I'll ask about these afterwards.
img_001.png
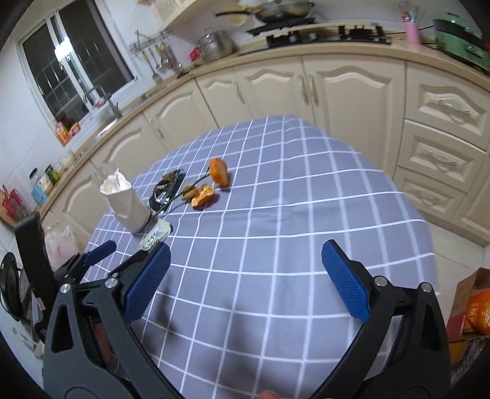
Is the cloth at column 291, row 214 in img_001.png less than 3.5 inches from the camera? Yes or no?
no

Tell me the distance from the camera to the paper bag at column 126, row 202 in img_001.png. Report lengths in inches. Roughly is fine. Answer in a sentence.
The paper bag at column 126, row 202 in img_001.png sits about 9 inches away.

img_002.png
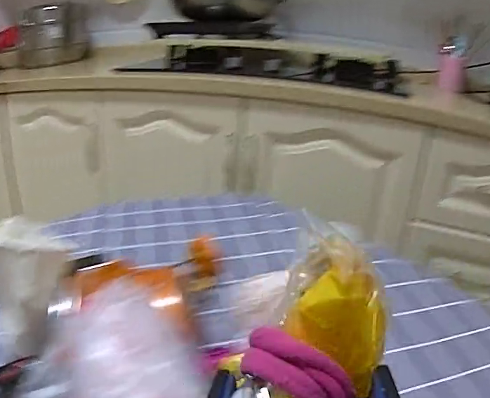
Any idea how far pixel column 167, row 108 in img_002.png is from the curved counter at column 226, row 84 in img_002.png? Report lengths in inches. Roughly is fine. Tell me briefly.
Estimated: 7 inches.

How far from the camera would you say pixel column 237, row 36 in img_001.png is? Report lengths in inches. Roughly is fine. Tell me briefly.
Looks like 47 inches.

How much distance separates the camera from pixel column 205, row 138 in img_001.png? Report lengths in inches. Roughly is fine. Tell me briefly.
Roughly 15 inches from the viewpoint.

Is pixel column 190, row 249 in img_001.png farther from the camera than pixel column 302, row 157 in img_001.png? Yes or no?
no

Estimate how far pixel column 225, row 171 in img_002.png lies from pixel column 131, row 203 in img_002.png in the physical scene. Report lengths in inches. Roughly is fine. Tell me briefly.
My estimate is 21 inches.

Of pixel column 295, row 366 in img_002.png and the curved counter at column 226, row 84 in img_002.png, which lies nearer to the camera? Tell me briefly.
Should be pixel column 295, row 366 in img_002.png.

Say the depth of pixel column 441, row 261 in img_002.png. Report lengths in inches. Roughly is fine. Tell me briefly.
Roughly 36 inches.

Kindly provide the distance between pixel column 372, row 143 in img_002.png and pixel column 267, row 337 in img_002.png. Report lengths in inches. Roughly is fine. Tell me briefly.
33 inches

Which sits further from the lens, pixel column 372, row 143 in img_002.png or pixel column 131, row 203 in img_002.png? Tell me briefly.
The more distant is pixel column 372, row 143 in img_002.png.

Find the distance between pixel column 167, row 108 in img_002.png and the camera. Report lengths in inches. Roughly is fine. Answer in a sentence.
The camera is 40 inches from pixel column 167, row 108 in img_002.png.

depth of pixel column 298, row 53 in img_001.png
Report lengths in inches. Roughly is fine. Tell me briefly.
Looks like 23 inches.

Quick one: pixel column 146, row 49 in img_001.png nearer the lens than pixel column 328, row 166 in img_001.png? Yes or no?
no

